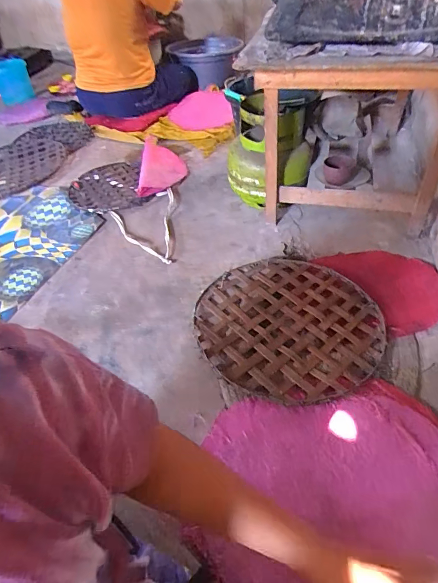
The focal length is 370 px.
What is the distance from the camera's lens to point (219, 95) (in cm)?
193.4

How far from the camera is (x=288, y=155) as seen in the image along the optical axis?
3.495 ft

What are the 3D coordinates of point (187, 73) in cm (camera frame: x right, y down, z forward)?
(-20.6, -141.3, 237.9)

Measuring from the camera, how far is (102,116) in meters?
2.172

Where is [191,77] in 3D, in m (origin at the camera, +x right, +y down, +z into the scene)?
(-0.178, -1.400, 2.410)

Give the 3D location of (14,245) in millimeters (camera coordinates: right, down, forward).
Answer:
(-683, -152, 1230)

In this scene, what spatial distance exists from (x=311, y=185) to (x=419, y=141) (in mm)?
631

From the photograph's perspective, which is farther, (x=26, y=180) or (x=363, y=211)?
(x=26, y=180)

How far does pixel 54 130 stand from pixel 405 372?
2062 millimetres

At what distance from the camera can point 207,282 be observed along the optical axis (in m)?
1.015

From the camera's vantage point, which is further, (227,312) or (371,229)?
(371,229)

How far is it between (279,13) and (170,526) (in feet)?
3.381

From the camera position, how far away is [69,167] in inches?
65.74

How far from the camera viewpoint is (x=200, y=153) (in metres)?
1.627

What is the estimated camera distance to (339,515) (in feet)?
1.932

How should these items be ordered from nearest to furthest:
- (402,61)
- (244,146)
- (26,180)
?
1. (402,61)
2. (244,146)
3. (26,180)

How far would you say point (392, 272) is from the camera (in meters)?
0.962

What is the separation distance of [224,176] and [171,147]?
0.415 metres

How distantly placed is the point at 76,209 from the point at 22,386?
1.277 meters

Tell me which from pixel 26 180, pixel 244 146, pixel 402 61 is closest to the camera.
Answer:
pixel 402 61

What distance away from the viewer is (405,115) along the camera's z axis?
154.3 centimetres

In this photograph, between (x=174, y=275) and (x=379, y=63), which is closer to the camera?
(x=379, y=63)

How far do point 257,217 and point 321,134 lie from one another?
1.105 feet
